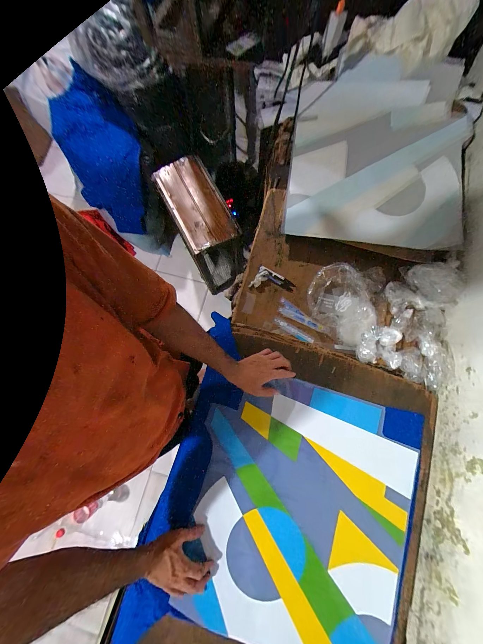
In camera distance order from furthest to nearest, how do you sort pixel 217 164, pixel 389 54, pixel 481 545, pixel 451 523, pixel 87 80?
1. pixel 217 164
2. pixel 87 80
3. pixel 389 54
4. pixel 451 523
5. pixel 481 545

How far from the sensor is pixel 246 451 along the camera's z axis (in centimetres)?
54.9

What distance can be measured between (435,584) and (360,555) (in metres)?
0.156

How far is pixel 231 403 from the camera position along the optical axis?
0.565 meters

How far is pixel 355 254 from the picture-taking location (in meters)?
0.616

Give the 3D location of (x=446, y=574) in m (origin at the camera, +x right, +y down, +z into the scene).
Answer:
(0.443, 0.544, 0.461)

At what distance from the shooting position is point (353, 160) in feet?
2.434

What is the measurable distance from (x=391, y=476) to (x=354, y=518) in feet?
0.444

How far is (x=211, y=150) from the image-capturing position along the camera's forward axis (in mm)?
1558

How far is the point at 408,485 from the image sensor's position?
20.87 inches

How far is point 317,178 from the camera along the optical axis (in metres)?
0.738

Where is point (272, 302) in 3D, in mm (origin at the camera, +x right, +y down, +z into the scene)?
(94, -60, 650)

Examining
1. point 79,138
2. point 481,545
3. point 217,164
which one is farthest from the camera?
point 217,164

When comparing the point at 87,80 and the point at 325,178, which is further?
the point at 87,80

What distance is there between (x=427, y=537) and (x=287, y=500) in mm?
346

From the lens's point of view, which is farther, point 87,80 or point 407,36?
point 87,80

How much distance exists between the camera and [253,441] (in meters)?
0.553

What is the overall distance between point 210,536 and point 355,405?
47.4cm

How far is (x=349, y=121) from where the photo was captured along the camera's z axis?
67.4cm

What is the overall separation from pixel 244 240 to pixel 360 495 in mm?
1040

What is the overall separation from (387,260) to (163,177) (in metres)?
0.986

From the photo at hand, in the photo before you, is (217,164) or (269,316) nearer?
(269,316)

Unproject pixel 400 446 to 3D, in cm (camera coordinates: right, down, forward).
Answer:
(40.5, 31.7, 54.5)
